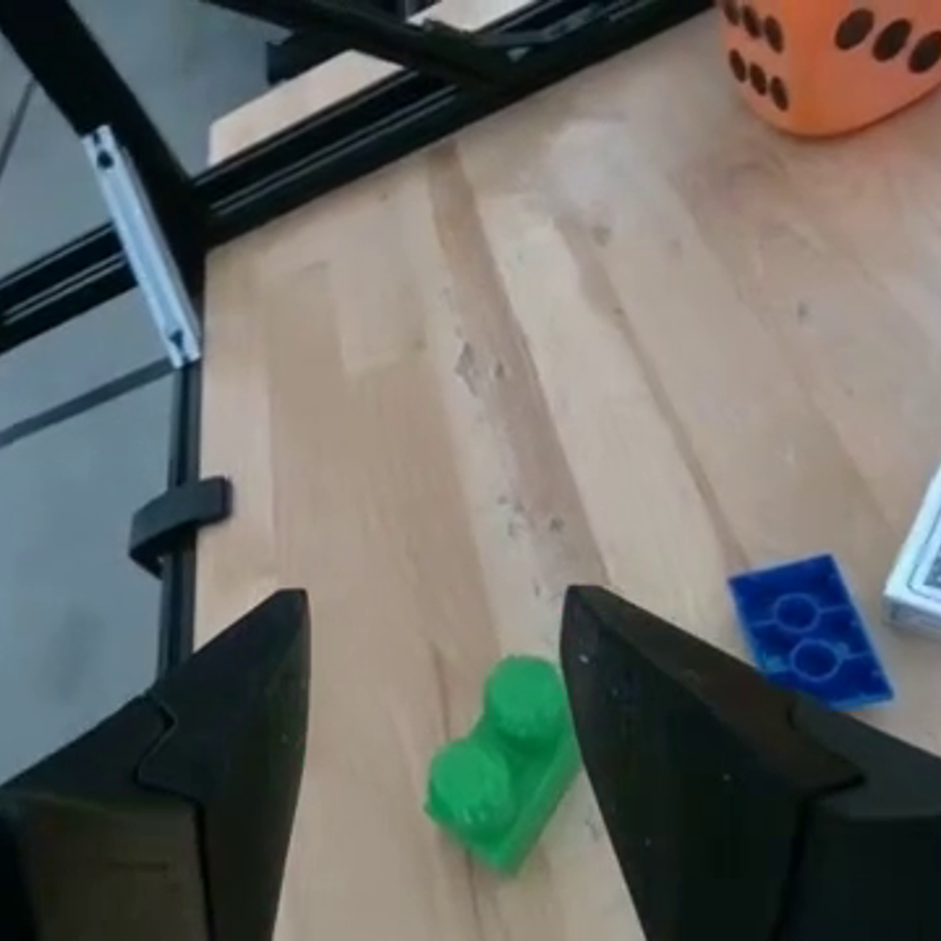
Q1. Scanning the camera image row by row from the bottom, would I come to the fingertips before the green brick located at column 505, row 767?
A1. no

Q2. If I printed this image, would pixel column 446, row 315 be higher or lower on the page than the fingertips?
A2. higher

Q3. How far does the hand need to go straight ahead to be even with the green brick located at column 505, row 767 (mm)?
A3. 115

